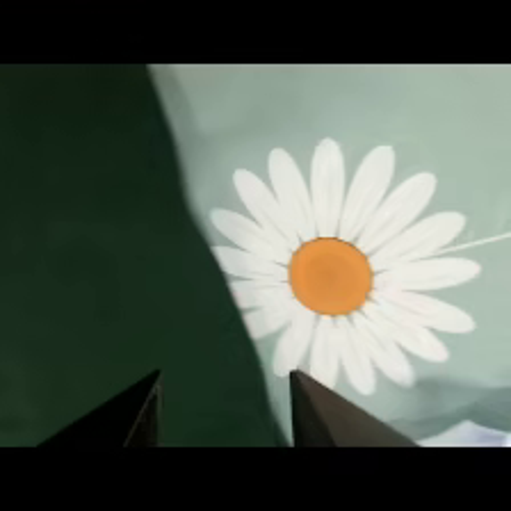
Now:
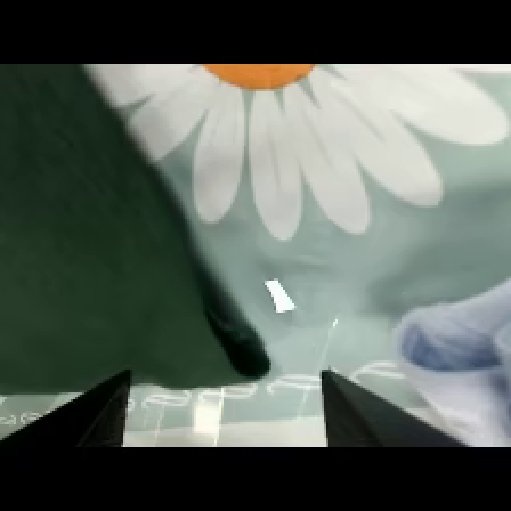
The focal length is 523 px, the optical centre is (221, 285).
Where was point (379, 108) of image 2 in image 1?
[383, 335]
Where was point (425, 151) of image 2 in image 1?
[403, 359]
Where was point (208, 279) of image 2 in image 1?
[266, 408]
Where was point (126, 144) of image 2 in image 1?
[238, 325]
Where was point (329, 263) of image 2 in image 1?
hidden
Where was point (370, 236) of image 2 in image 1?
[370, 396]
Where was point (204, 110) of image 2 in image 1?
[290, 317]
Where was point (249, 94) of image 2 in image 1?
[317, 315]
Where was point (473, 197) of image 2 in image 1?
[425, 385]
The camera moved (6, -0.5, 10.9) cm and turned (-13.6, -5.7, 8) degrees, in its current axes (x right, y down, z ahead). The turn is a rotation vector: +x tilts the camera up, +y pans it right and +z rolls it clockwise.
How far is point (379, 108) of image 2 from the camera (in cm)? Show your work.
Same point in image 1: (383, 335)
Lens distortion: small
Corrected for the turn = (383, 335) rotated by (13.6, 5.7, -8) degrees = (441, 182)
Parallax in y = 182 − 108 = 74 px
Pixels from centre = 182 − 285 = -103 px
Depth = (focal length × move down − pixels from centre × move ahead) ÷ parallax = (523 × (-0.5) − (-103) × 10.9) ÷ 74 = (-261.5 − (-1122.7)) ÷ 74 = 861.2 ÷ 74 = 11.6 cm
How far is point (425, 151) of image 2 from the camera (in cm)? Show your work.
Same point in image 1: (403, 359)
Lens distortion: small
Corrected for the turn = (403, 359) rotated by (13.6, 5.7, -8) degrees = (464, 204)
Parallax in y = 204 − 151 = 53 px
Pixels from centre = 204 − 285 = -81 px
Depth = (focal length × move down − pixels from centre × move ahead) ÷ parallax = (523 × (-0.5) − (-81) × 10.9) ÷ 53 = (-261.5 − (-882.9)) ÷ 53 = 621.4 ÷ 53 = 11.7 cm
